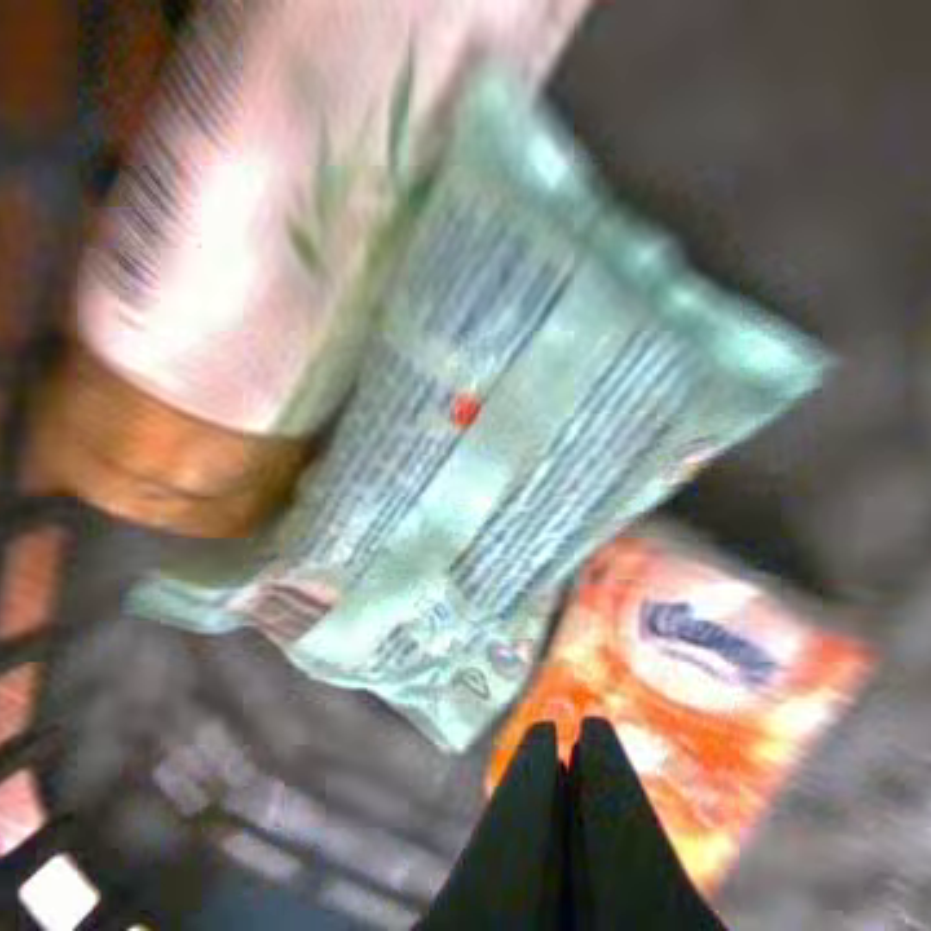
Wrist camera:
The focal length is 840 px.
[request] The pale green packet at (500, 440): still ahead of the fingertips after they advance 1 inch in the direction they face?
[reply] Yes.
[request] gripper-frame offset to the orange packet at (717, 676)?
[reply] Move 2.9 cm to the right, 3.9 cm down and 6.1 cm forward.
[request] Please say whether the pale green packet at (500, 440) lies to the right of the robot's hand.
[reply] No.
